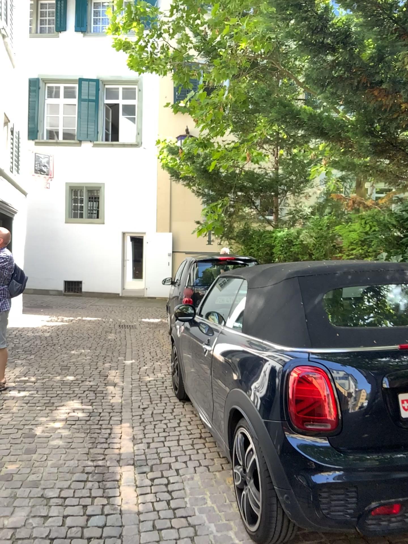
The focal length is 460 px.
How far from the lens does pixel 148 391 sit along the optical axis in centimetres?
498

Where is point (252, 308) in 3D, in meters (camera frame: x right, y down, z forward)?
(0.28, 0.22, 2.65)

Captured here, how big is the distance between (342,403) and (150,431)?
2229mm

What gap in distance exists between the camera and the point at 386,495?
1.95 metres

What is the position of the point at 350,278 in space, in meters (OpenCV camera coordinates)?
(0.81, 0.04, 2.53)

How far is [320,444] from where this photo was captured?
6.47 feet

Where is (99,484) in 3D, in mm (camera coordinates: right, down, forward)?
(-667, 1361, 2900)

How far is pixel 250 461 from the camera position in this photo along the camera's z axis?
2279mm

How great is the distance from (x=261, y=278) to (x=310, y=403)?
894 mm

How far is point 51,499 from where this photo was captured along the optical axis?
2701mm

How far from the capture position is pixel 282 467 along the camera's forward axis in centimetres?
201

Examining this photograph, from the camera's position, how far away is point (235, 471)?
254 centimetres

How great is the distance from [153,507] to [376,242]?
10.8ft

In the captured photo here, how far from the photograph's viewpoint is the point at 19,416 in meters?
3.99

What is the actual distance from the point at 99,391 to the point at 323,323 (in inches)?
131

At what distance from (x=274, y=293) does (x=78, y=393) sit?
9.93ft

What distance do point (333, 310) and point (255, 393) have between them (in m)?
0.58

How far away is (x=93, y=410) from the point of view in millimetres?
4301
